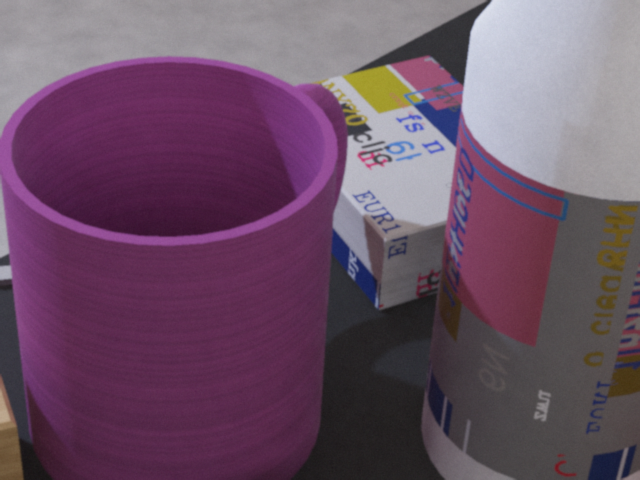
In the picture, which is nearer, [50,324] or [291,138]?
[50,324]

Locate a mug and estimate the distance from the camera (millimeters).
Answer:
(172, 311), 318 millimeters

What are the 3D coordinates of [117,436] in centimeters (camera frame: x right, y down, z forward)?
(-5.0, 4.8, 34.4)

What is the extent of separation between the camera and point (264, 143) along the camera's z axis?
375mm

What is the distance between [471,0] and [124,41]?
19.13 inches

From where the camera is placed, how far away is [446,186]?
0.44 metres

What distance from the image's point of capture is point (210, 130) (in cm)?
38.0

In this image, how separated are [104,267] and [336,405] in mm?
110

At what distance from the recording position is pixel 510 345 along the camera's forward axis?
336 mm

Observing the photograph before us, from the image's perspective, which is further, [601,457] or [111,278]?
[601,457]

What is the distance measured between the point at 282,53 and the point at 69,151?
1.44 metres

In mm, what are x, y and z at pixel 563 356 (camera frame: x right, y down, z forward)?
(58, 28, 331)

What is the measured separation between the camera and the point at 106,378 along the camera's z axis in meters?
0.33

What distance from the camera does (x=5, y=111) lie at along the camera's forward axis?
1.66 m

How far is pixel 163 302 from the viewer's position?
0.32 meters

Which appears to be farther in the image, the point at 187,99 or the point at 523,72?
the point at 187,99

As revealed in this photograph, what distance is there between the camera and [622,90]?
29.0cm

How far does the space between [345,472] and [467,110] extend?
112mm
